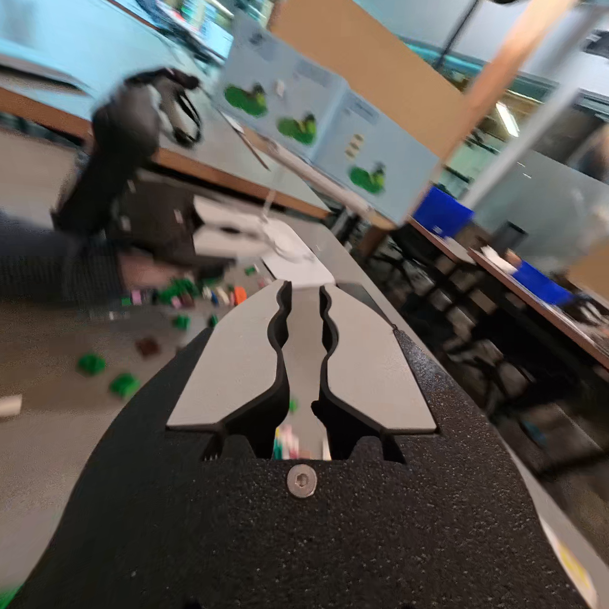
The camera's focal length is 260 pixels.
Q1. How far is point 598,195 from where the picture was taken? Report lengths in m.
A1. approximately 2.599 meters

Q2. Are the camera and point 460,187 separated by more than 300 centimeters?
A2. yes

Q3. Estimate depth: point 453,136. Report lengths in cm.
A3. approximately 43.4 centimeters

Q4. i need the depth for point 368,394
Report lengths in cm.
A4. approximately 7.1 centimeters

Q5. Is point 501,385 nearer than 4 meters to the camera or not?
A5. yes

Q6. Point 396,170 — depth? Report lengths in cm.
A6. approximately 44.6 centimeters

